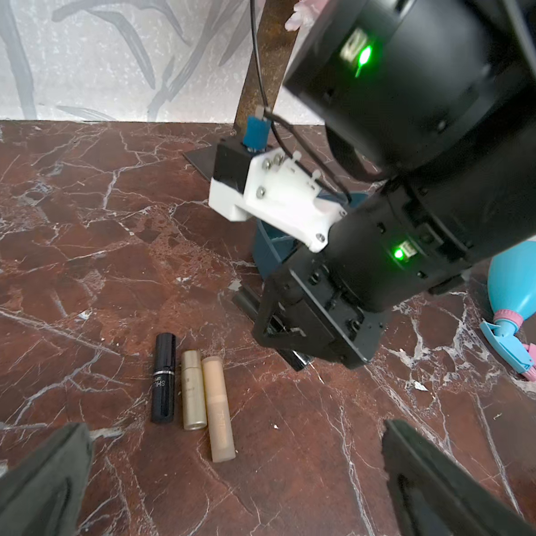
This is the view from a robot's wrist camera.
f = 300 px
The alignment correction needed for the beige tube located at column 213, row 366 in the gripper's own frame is 2.0 centimetres left and 12.5 centimetres down.
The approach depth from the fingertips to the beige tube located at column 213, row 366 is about 15.8 centimetres.
